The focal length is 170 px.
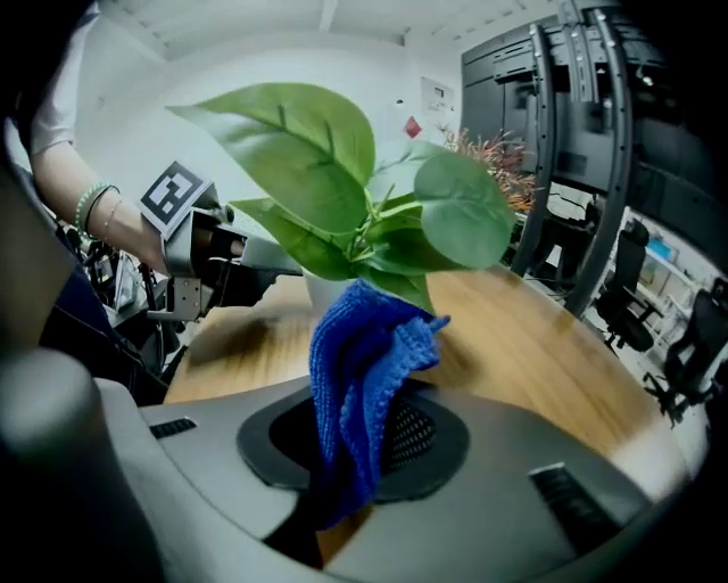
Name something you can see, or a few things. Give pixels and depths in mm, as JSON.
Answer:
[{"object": "cloth", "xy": [358, 388], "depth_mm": 84}]

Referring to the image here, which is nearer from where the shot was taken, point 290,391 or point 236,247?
point 290,391

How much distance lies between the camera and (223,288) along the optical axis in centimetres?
17.6

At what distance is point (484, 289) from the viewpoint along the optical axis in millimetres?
262

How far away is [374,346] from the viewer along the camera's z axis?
85mm

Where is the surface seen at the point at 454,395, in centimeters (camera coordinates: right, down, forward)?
(4.5, 5.1, 7.0)

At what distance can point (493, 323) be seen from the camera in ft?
0.640

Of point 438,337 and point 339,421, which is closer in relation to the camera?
point 339,421

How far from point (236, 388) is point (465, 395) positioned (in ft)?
0.622

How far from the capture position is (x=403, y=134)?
3.518 feet

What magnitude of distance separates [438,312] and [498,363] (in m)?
0.098

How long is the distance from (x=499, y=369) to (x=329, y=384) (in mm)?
175

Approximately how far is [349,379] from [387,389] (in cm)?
2.2

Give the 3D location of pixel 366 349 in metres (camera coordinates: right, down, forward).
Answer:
(0.002, 0.030, 0.085)

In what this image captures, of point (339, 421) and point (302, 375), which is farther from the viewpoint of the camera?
point (302, 375)

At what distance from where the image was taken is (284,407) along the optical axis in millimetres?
60

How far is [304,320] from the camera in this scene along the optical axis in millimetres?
215

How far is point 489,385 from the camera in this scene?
0.128 metres
